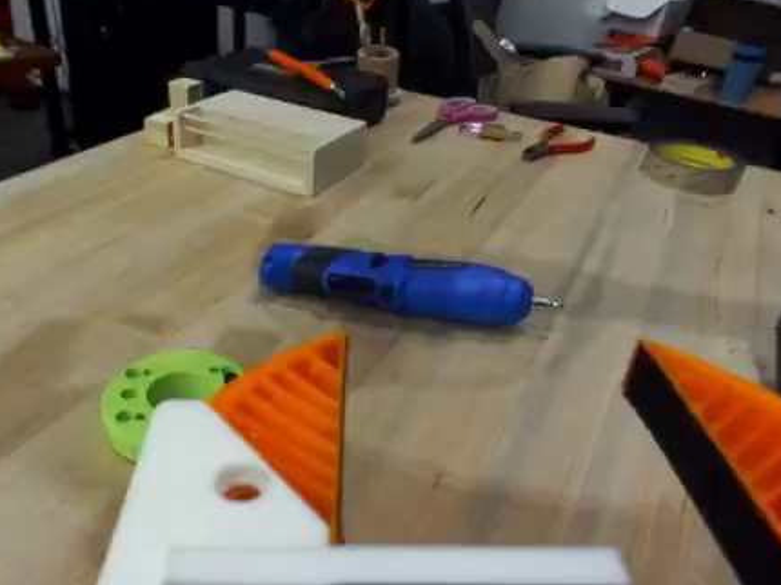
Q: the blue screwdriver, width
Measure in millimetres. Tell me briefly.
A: 45 mm, roughly.
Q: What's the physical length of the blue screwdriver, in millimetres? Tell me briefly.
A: Roughly 240 mm.
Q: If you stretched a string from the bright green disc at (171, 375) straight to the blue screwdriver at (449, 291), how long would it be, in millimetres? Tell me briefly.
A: Best guess: 204 mm.
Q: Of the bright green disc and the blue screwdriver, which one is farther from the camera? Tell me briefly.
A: The blue screwdriver.
